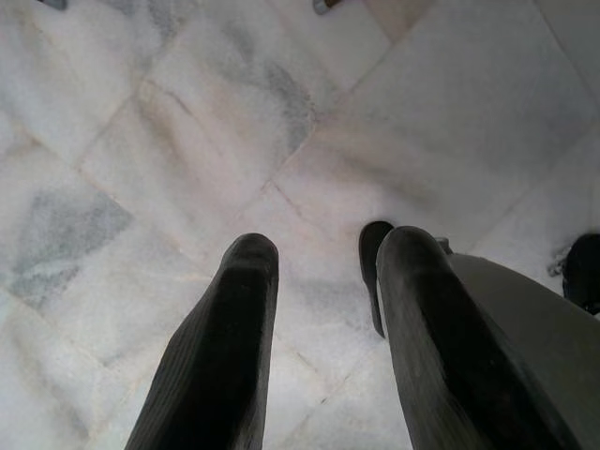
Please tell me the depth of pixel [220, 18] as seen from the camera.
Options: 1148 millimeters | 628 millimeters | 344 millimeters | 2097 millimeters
628 millimeters
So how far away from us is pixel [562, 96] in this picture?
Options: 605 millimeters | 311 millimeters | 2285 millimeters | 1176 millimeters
605 millimeters
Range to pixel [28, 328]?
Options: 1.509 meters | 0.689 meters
0.689 meters
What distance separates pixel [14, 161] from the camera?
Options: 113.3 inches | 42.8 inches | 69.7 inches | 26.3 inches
26.3 inches
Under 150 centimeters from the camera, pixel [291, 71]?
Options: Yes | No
Yes
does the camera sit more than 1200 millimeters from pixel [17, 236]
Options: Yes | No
No
